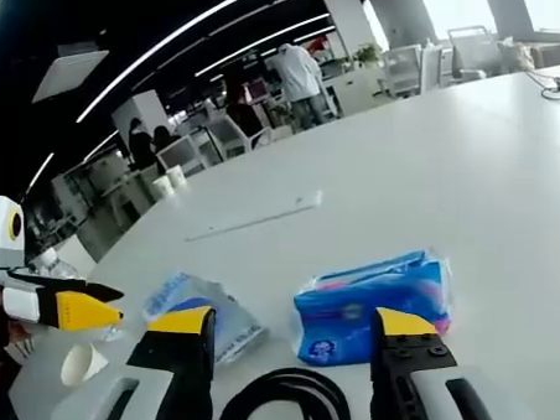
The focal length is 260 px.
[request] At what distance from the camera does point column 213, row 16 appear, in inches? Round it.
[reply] approximately 144 inches
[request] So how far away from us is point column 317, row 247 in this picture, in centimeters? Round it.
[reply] approximately 34 centimeters
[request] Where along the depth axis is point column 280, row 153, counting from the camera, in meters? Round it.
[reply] approximately 0.85 meters
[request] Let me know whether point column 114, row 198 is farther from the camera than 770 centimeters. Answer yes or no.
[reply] no
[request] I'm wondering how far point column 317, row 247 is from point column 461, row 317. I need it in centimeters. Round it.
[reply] approximately 21 centimeters
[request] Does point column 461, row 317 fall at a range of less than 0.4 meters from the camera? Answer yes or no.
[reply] yes
